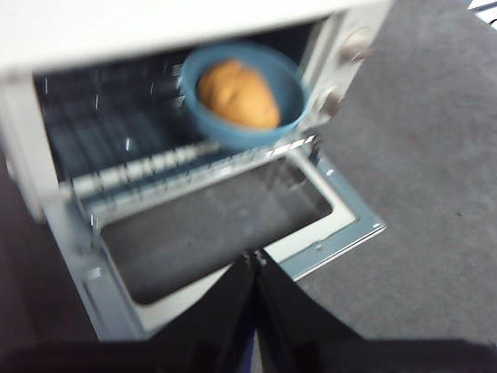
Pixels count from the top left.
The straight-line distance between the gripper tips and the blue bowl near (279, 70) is 0.33 m.
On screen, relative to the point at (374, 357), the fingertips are higher.
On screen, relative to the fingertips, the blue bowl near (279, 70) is higher.
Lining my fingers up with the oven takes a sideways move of 0.11 m to the left.
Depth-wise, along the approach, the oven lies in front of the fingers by 0.29 m.
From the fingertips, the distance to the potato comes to 0.28 m.
